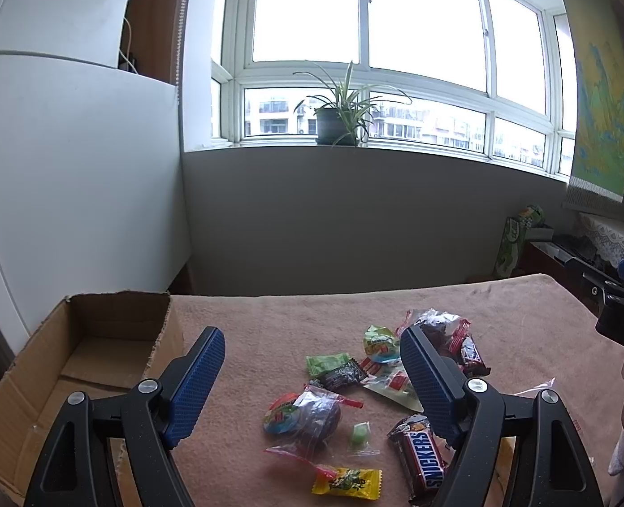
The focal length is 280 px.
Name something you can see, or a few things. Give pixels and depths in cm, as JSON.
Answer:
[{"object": "open cardboard box", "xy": [93, 361], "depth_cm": 22.7}, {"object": "yellow candy", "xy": [348, 482], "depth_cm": 14.4}, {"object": "pink-cloth table", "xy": [273, 317], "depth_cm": 34.3}, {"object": "dark snack", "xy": [313, 415], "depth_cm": 18.4}]

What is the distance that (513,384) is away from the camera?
21.8 cm

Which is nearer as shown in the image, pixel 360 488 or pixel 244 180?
pixel 360 488

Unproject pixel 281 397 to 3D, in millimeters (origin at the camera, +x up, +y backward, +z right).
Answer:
(-132, -227, -28)

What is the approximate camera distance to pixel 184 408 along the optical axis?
0.230ft

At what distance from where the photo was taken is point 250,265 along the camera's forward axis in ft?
2.795

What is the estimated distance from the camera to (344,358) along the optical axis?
0.909ft

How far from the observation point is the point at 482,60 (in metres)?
1.244

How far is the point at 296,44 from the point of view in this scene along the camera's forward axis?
120.7 cm

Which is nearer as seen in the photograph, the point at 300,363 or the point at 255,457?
the point at 255,457

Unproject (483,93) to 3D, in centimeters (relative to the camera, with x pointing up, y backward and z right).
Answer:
(105.5, -133.4, 112.4)

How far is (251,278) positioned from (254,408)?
0.673m

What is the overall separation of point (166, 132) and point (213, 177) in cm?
19.5

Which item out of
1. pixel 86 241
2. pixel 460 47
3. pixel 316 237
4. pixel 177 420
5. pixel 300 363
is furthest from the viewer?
pixel 460 47

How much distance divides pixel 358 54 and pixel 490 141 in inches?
40.36

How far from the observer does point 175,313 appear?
25.4cm

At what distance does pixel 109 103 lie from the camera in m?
0.338

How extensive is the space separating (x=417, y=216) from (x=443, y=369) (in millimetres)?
815
